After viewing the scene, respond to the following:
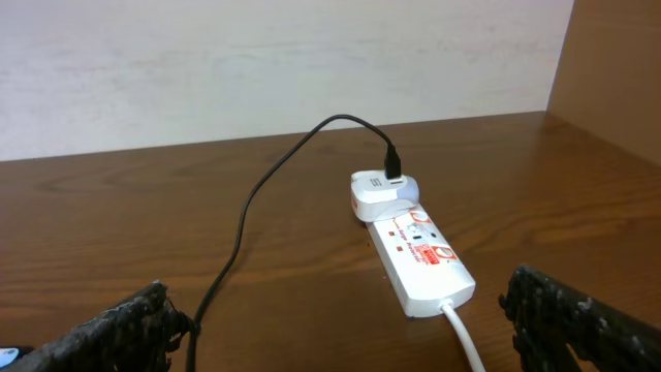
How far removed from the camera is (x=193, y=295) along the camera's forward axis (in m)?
0.30

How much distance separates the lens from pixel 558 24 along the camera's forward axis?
59.0 cm

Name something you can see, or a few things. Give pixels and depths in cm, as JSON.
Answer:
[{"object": "brown side panel", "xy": [609, 71], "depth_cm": 52.2}, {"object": "socket", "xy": [419, 253], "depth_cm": 30.5}]

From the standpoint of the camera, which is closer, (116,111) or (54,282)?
(54,282)

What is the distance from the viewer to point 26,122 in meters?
0.55

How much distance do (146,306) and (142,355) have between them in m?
0.01

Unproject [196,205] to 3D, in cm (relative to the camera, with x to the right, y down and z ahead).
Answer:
(-16.6, 2.6, 42.6)

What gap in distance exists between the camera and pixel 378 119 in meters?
0.64

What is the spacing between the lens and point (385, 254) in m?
0.32

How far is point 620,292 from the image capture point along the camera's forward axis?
0.29 m

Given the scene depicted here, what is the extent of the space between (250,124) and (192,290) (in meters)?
0.36

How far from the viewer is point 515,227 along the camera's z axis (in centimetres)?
37.4

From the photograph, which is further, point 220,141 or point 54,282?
point 220,141

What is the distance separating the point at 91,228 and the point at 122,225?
0.04 meters

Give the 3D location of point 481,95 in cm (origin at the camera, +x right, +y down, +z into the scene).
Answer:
(29.7, -17.1, 64.3)

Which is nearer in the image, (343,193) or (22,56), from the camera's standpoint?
(343,193)

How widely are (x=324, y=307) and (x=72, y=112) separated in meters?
0.54

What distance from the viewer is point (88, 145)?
58.0 centimetres
